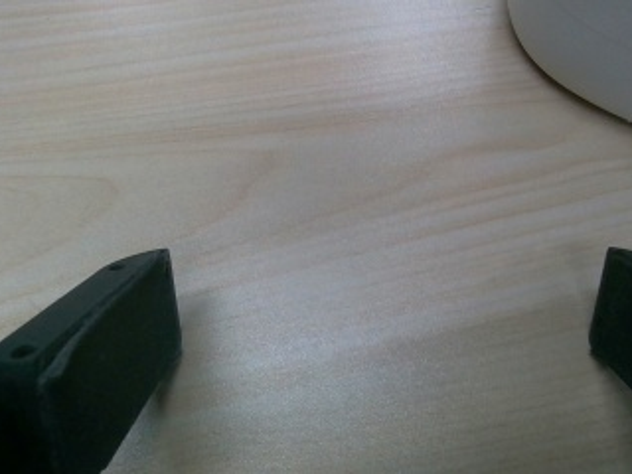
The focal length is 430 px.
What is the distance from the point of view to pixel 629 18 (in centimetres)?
10.5

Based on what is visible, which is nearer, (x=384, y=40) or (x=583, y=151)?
(x=583, y=151)

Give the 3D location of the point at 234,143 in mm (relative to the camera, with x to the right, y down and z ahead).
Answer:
(-25, -28, 132)

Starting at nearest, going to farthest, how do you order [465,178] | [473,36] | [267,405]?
[267,405] → [465,178] → [473,36]

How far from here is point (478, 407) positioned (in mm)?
97

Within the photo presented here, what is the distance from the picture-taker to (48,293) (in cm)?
11.4

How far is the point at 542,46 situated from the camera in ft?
0.428

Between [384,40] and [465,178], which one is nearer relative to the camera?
[465,178]

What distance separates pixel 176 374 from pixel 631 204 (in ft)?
0.430

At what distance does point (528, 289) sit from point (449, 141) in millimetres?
50

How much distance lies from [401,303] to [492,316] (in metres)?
0.023

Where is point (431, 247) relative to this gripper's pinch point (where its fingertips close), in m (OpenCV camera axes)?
(0.015, -0.005, 0.001)

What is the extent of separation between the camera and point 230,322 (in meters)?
0.108

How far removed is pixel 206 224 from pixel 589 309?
0.339 feet

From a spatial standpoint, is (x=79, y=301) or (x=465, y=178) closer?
(x=79, y=301)

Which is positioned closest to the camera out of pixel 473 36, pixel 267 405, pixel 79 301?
pixel 79 301

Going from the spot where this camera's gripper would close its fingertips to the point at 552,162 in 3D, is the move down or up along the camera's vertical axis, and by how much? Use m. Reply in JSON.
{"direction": "up", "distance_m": 0.030}

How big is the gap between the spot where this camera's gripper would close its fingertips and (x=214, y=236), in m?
0.045

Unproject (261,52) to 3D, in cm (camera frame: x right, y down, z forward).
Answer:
(-1.8, -6.3, 14.7)

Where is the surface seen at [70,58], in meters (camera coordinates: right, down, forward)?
(-0.083, -0.061, 0.150)

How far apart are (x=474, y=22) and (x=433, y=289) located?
10.3cm

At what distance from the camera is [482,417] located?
96mm

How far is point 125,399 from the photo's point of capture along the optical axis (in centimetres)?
7.2

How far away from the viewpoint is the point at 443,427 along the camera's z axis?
0.312 feet

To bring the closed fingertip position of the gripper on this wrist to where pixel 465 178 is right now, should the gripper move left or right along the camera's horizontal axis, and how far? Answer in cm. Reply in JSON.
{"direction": "right", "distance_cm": 2.7}

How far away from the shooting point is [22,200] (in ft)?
0.414

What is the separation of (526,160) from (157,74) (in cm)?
12.1
